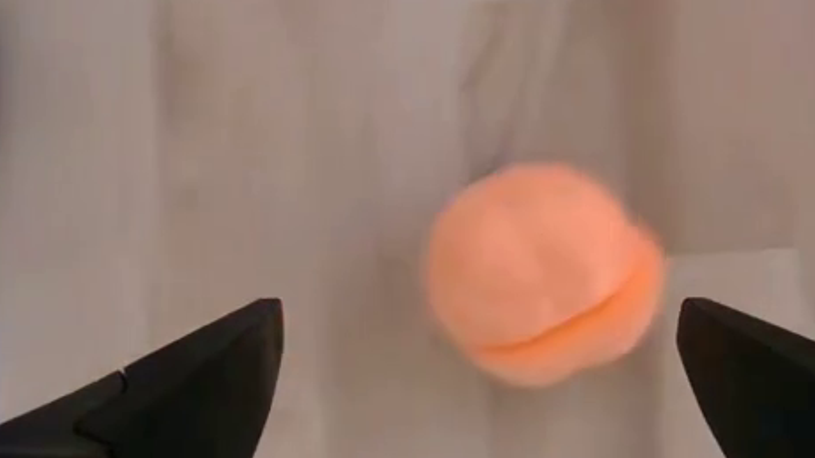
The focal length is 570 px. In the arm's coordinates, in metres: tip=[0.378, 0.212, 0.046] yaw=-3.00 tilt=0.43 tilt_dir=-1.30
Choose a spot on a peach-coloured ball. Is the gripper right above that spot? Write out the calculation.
Peach-coloured ball: pixel (541, 274)
Spot straight below the gripper: (486, 305)
Offset right in the image ≈ 0.014 m
Offset up in the image ≈ 0.008 m
Image right, in the arm's axes = (cos(yaw), sin(yaw)) = (cos(-3.00), sin(-3.00)) = (-0.990, -0.141)
Image up, in the arm's axes = (-sin(yaw), cos(yaw)) = (0.141, -0.990)
Move = offset right · image right + offset up · image up = 0.014 · (-0.990, -0.141) + 0.008 · (0.141, -0.990) = (-0.013, -0.010) m
New position = tip + move = (0.378, 0.212) + (-0.013, -0.010) = (0.365, 0.202) m
Length of the move = √((-0.013)² + (-0.010)²) = 0.016 m
Lined up (within 0.02 m)? 0.016 < 0.02, so yes
